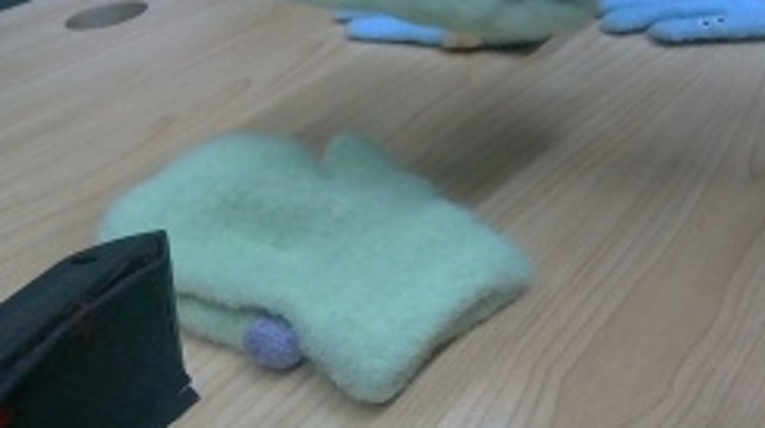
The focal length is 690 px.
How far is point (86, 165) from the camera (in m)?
0.27
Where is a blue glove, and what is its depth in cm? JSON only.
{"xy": [747, 4], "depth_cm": 31.4}
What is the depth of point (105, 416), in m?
0.07
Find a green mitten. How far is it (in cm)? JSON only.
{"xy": [335, 269], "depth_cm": 17.7}
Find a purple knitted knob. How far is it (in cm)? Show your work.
Location: (272, 344)
Endpoints: (252, 323), (294, 365)
Size in the image = √((294 - 252)² + (365 - 323)²) = 59 px
True size ≈ 1.5 cm
Depth = focal length × true size / size in the image = 690 × 1.5 / 59 = 17.5 cm
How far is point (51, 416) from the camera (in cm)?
6.6
